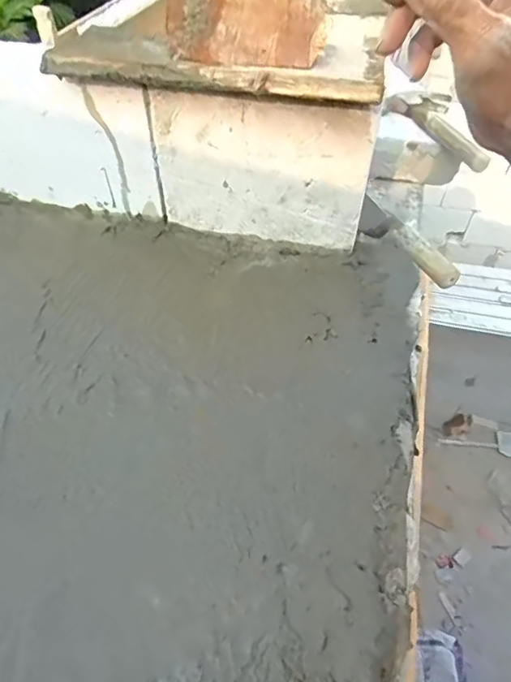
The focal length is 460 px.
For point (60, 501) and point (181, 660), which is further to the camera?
point (60, 501)

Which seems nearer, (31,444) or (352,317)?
(31,444)

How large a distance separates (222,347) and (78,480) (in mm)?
178

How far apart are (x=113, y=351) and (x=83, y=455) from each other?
113 mm

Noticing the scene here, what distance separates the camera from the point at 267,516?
14.13 inches

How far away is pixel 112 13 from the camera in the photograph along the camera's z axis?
1.626 meters

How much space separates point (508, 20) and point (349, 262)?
1.119 ft

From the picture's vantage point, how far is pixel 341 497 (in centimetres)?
36.9

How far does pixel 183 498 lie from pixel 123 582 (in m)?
0.071

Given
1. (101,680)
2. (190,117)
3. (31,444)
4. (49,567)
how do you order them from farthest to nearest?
(190,117) → (31,444) → (49,567) → (101,680)

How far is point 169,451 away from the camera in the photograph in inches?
15.59

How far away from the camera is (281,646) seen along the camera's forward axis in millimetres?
305

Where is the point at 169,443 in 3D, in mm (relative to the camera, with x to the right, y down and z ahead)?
(-74, 89, 401)

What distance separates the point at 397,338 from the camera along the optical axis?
48.4 cm

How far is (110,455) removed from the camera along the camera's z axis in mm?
393

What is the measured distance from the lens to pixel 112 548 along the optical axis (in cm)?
34.5

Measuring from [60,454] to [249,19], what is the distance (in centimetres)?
40.9

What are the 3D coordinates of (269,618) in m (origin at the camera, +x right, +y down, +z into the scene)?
(0.010, 0.189, 0.315)

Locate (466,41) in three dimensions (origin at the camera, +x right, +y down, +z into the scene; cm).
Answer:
(9.9, -14.0, 21.7)

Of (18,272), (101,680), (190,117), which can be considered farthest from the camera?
(18,272)

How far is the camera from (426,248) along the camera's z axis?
62.7 cm

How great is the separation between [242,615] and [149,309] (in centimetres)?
31.3

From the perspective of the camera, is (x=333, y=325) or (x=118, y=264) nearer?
(x=333, y=325)
